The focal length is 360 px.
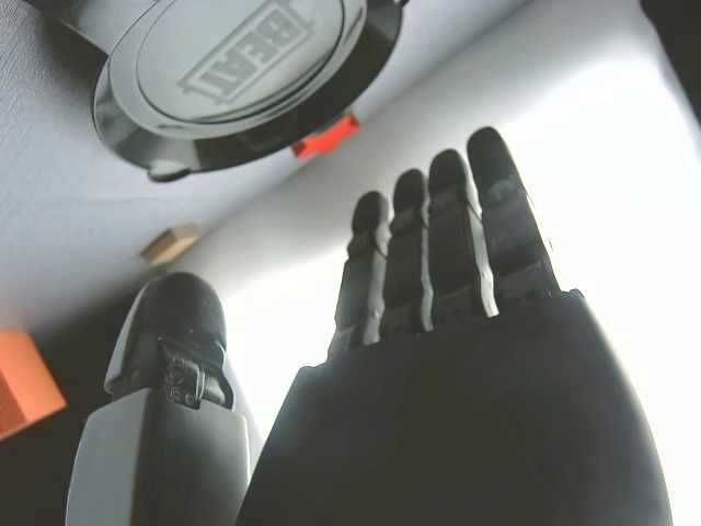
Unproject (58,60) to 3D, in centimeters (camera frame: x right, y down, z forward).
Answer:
(-11.4, -7.9, 12.6)

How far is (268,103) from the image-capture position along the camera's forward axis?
22.6cm

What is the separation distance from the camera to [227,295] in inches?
17.17

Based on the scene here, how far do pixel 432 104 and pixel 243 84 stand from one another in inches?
7.19

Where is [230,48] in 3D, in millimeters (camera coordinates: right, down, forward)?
(-66, -105, 164)

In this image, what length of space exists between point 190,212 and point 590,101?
0.356 metres

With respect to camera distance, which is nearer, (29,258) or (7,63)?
(7,63)

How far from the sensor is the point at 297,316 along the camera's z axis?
424 mm

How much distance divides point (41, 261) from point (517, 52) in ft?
1.327

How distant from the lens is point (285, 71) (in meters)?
0.202

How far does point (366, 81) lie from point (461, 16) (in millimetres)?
93

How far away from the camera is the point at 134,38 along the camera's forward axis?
0.427ft

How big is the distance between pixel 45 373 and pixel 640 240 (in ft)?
2.069

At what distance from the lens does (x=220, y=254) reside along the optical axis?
424 mm

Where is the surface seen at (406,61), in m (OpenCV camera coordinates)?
(0.024, -0.164, 0.272)

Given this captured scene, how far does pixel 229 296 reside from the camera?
17.15 inches

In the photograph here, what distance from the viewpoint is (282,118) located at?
23.9 cm

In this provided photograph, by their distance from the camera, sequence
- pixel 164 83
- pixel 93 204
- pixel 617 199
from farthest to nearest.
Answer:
pixel 617 199, pixel 93 204, pixel 164 83

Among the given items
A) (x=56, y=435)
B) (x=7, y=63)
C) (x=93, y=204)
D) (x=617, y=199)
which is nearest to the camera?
(x=7, y=63)

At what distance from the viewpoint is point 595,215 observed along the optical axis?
0.321 metres

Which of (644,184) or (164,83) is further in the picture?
(644,184)

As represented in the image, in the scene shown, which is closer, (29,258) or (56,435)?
(29,258)
